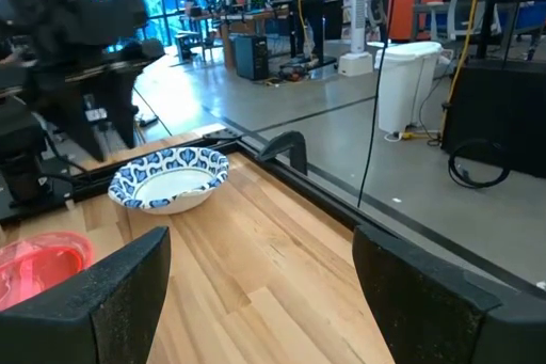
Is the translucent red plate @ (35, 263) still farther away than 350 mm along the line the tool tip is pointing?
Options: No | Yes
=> No
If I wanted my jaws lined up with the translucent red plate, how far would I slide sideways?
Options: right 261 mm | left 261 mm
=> left 261 mm
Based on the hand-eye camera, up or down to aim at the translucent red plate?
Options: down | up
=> down
